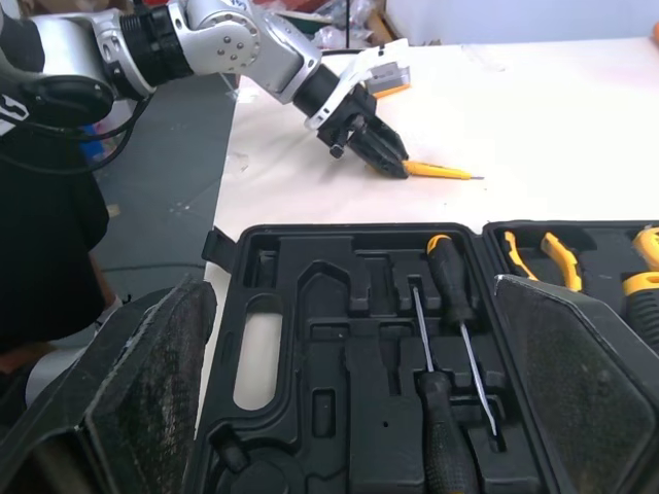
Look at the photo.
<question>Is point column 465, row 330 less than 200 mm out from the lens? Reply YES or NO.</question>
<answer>NO</answer>
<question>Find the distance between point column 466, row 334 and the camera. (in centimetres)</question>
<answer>Approximately 27.6 cm</answer>
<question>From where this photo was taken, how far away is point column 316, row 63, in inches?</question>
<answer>Approximately 14.4 in</answer>
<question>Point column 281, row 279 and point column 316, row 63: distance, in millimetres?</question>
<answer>Approximately 202 mm</answer>
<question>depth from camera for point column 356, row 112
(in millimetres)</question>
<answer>Approximately 389 mm</answer>
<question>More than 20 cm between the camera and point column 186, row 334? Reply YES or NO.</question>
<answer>NO</answer>
